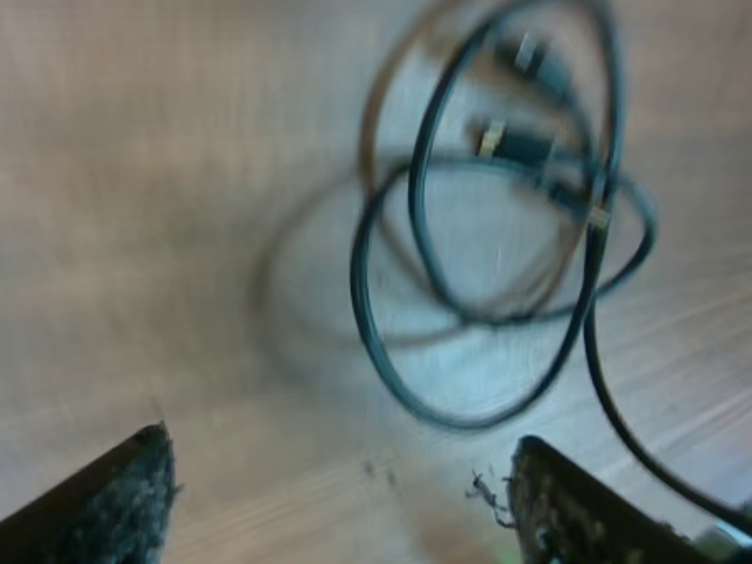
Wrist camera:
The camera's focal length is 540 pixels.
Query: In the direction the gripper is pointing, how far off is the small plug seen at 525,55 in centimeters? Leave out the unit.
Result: 15.8
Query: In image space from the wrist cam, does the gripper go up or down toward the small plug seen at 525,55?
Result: up
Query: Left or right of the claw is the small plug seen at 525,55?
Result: right
